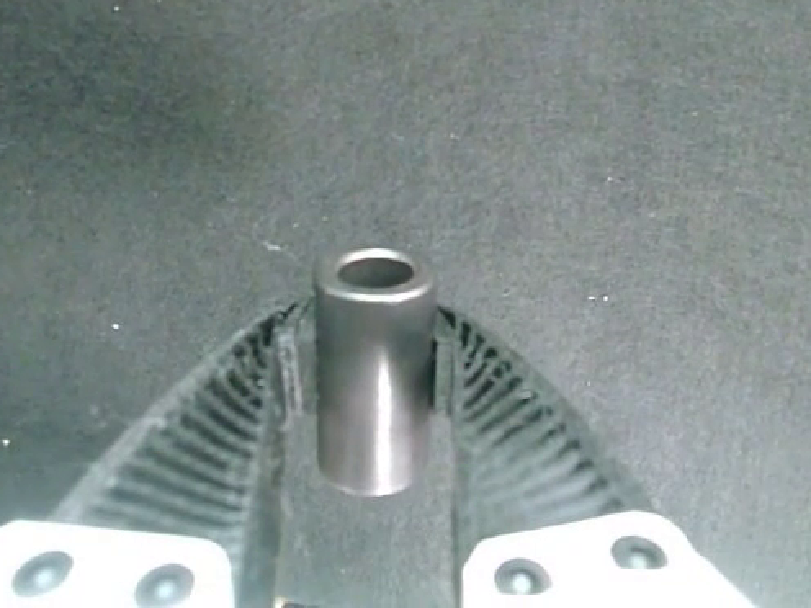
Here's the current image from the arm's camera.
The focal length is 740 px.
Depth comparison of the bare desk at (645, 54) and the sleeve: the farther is the bare desk.
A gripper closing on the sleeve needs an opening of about 2.0 cm.
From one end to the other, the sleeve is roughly 4.3 cm.
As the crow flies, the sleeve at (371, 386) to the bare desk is 13.7 cm.
